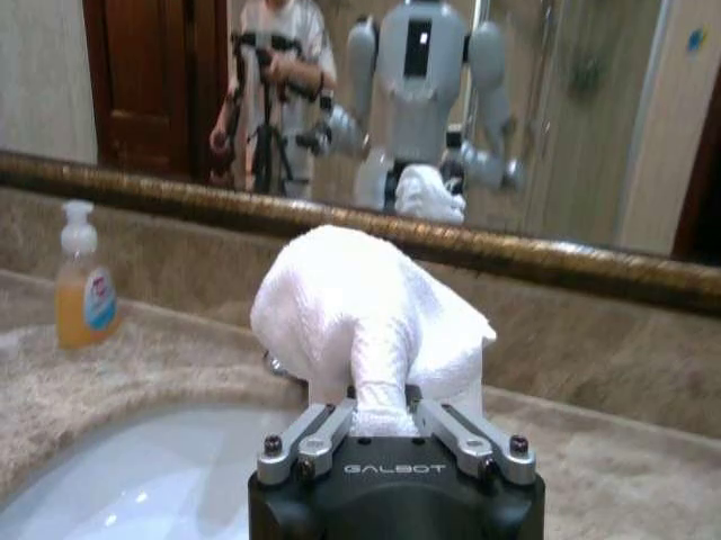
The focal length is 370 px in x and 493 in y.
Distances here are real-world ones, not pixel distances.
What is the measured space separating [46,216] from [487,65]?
42.35 inches

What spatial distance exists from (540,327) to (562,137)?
225.8 centimetres

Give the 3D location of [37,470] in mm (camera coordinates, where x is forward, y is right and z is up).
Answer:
(347, -310, -138)

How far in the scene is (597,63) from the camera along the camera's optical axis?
2189 millimetres

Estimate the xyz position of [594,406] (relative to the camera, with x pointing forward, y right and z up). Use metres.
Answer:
(0.455, 0.290, -0.122)

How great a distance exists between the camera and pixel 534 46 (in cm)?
229.1

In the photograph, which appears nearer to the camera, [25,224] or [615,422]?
[615,422]

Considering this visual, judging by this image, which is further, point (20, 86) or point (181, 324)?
point (20, 86)

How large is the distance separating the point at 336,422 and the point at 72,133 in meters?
1.43

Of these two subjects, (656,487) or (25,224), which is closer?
(656,487)

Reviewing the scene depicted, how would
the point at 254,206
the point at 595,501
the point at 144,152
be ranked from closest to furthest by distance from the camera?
the point at 595,501, the point at 254,206, the point at 144,152

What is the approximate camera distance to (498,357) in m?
0.48

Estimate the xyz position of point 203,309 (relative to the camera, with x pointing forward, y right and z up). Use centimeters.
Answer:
(58.0, -25.5, -3.9)

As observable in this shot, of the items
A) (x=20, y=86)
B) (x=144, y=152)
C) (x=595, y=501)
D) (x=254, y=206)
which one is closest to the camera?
(x=595, y=501)

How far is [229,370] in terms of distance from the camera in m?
0.49

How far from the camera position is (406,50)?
1.07 m

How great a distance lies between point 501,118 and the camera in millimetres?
1099

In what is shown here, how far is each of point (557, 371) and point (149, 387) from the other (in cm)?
50.7

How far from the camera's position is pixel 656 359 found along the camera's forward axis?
0.43 m

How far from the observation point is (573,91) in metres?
2.26

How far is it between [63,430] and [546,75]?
2651 mm

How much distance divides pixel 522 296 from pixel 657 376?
0.552ft

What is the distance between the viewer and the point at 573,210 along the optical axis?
2.35m
